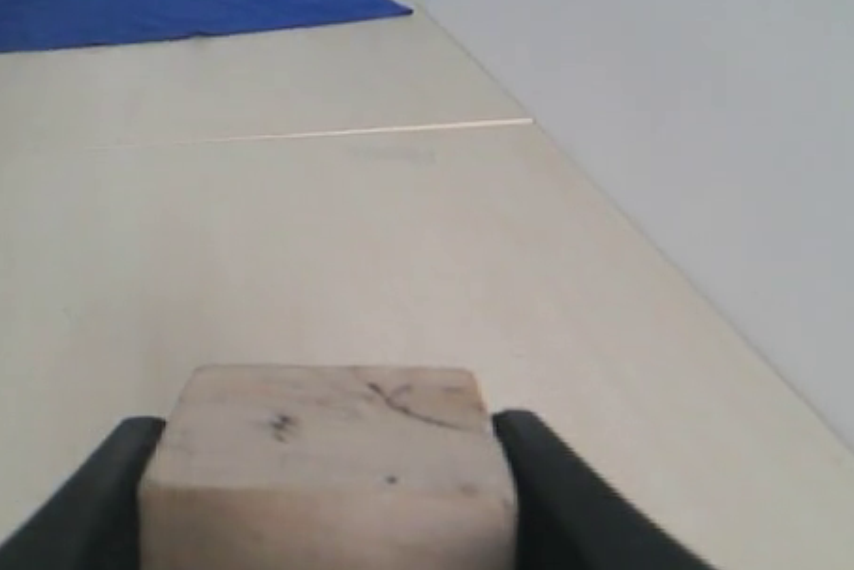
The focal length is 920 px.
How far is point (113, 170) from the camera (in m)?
0.800
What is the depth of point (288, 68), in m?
1.023
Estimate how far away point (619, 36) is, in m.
0.730
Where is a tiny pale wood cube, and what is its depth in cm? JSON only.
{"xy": [330, 506], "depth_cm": 10.0}
